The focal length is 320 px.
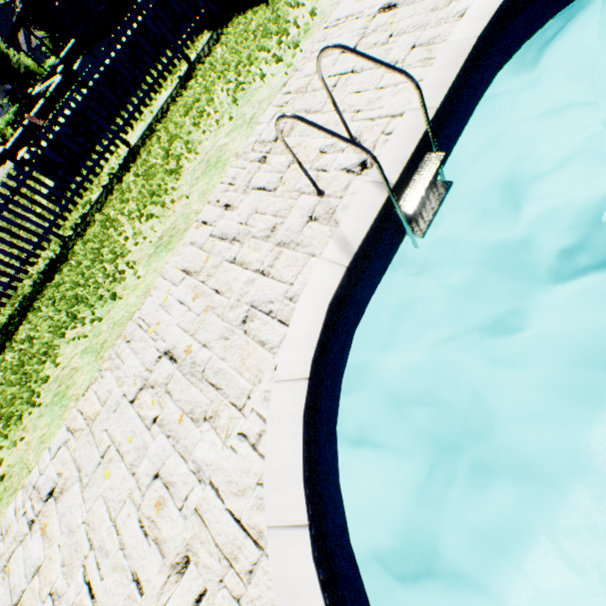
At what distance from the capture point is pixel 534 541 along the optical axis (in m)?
3.26

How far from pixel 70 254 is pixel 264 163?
4961 mm

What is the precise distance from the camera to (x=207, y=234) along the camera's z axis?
4.09m

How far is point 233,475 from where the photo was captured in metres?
2.47

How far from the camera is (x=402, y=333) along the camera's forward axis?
408 cm

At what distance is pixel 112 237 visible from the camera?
5.72m

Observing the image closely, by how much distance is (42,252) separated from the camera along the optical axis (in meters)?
7.87

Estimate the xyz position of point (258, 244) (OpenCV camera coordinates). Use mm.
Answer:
(-489, -642, 3458)

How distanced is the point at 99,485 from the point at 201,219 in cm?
324

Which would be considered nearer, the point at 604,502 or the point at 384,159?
the point at 384,159

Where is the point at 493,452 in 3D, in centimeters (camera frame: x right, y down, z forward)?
(220, 172, 371)

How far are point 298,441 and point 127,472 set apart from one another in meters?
1.96

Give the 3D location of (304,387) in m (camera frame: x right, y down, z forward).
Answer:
(0.01, 0.63, 2.40)

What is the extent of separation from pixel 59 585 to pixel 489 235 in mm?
6422

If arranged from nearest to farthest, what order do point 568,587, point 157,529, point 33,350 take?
point 157,529
point 568,587
point 33,350

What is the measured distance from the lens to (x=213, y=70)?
669cm

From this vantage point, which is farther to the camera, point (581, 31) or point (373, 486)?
point (581, 31)

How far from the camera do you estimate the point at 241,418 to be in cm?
264

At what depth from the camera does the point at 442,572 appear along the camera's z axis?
11.6 feet

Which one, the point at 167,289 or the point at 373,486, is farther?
the point at 167,289

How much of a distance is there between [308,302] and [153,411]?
200 cm

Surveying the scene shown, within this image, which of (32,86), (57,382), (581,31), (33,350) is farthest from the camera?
(32,86)

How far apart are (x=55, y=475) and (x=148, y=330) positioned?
1911 millimetres
